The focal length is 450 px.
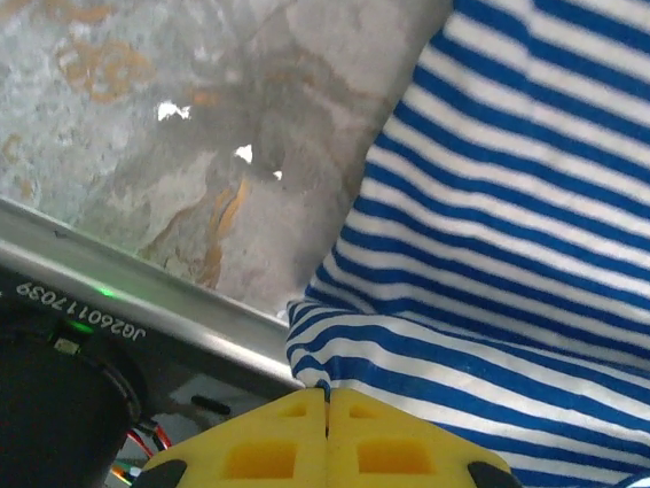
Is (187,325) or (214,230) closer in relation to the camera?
(214,230)

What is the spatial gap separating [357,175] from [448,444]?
0.271 feet

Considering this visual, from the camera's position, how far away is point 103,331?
0.16 meters

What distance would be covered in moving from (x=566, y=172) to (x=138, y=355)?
0.15 m

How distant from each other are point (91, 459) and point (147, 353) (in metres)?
0.04

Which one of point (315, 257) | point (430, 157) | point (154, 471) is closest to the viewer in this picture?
point (154, 471)

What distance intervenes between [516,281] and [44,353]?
156 millimetres

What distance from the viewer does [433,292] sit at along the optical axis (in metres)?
0.15

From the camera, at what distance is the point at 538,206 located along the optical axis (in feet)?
0.44

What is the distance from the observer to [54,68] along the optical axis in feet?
0.39

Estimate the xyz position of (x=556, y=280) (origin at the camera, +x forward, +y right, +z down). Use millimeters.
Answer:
(146, 75, 12)

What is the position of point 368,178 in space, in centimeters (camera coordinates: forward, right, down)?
(12.9, 1.2, -1.9)

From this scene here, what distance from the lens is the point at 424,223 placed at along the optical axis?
0.444 ft

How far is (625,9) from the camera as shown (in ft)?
0.36

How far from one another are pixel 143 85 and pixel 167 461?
3.81 inches

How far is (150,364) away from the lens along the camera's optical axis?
0.16 metres

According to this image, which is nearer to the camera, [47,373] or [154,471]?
[154,471]

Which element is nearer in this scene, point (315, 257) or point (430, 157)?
point (430, 157)

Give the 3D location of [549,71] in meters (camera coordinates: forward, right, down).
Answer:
(0.117, 0.058, -0.045)

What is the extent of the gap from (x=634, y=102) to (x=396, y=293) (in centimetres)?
8.4

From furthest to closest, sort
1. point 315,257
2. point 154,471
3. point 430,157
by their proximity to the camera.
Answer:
point 315,257
point 430,157
point 154,471

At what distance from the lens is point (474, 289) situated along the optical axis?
0.15 metres

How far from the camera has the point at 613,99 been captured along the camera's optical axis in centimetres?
12.0
